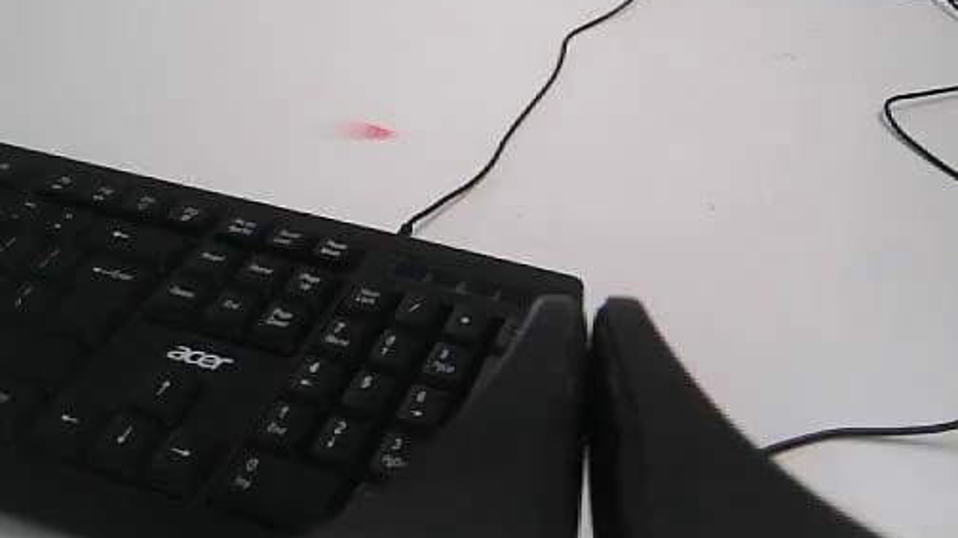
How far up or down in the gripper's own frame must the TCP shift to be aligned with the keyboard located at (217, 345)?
down 0.100 m
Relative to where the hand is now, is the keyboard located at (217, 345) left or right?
left
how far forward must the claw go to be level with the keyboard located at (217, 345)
0.177 m
